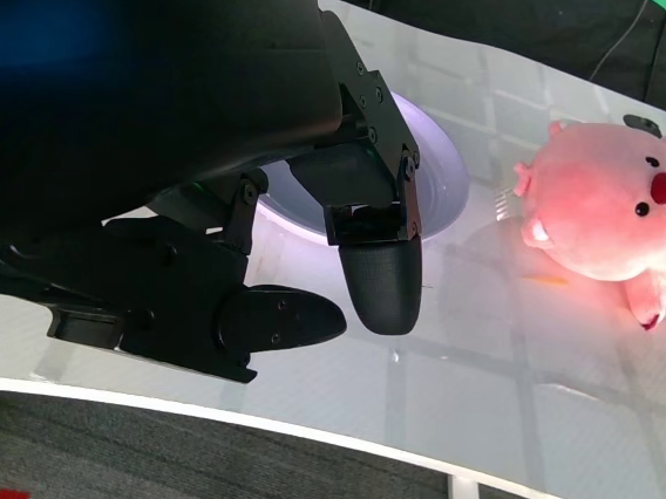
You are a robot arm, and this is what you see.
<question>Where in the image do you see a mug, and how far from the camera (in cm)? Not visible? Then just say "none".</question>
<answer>none</answer>
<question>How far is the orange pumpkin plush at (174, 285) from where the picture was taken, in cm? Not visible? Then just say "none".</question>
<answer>none</answer>
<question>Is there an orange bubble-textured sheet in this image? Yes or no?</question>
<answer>No</answer>
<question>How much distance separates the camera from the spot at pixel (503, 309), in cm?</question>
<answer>33.2 cm</answer>
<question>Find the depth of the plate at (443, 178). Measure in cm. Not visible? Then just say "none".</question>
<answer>37.4 cm</answer>
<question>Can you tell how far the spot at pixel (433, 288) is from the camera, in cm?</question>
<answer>32.6 cm</answer>
